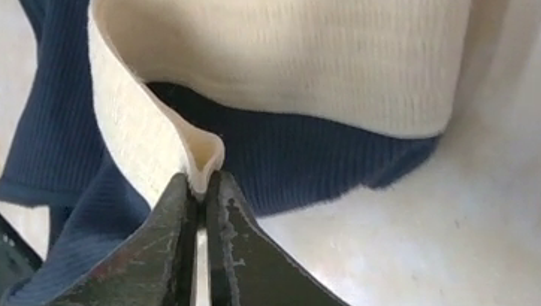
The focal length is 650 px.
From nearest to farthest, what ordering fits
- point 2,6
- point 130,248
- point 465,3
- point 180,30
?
point 130,248 < point 465,3 < point 180,30 < point 2,6

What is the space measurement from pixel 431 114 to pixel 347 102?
19mm

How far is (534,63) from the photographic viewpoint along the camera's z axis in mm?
141

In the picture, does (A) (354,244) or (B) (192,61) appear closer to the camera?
(B) (192,61)

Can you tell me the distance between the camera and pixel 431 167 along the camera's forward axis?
0.166 m

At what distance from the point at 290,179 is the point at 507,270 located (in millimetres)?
55

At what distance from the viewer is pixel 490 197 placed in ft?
0.514

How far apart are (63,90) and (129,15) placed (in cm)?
6.1

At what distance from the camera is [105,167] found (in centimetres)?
19.1

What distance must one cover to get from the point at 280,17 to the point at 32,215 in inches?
9.17

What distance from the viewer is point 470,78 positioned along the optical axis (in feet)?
0.498

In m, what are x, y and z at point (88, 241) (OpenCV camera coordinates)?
(-0.052, 0.025, 0.183)

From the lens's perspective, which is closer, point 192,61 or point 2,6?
point 192,61

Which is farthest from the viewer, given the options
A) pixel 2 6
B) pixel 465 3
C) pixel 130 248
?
pixel 2 6

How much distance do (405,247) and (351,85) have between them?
5.3 cm

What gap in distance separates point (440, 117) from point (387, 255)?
50mm

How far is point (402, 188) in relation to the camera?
173mm

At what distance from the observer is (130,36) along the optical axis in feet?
0.526

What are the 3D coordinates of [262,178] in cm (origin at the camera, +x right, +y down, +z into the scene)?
(-0.3, 0.6, 16.6)

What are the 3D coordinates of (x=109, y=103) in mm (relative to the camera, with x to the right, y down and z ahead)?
(-39, -12, 155)

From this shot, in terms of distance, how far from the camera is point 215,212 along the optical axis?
117 mm

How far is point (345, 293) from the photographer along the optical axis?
0.645 ft
